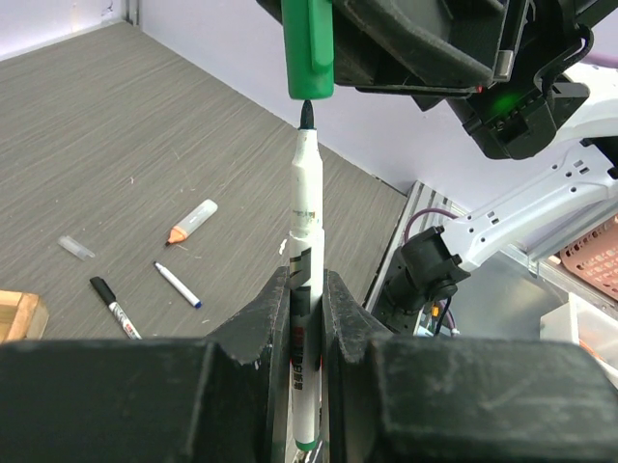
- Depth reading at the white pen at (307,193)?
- 10.0 cm
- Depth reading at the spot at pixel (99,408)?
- 3.1 cm
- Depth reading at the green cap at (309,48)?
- 8.3 cm
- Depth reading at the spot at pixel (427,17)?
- 11.2 cm
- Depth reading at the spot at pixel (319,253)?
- 11.0 cm
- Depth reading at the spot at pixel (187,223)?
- 54.1 cm
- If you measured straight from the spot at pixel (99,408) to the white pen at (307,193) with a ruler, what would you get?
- 7.5 cm
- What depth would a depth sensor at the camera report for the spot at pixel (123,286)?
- 46.9 cm
